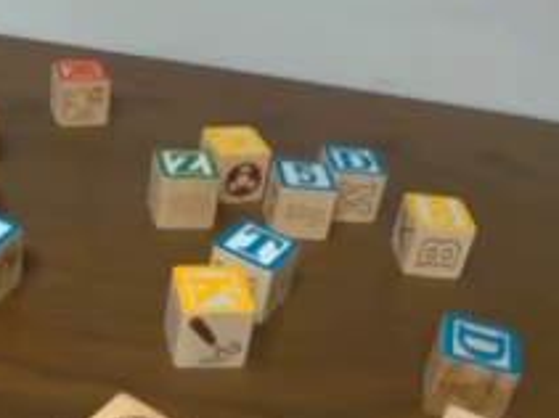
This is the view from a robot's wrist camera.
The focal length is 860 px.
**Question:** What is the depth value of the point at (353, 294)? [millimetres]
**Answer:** 416 millimetres

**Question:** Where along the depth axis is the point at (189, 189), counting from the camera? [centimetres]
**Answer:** 42.6 centimetres

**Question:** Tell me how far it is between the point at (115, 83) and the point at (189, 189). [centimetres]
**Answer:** 17.3 centimetres

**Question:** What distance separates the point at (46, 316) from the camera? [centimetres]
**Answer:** 36.0 centimetres

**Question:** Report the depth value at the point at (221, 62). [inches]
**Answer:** 24.3 inches

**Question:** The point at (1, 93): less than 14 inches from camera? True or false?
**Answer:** false

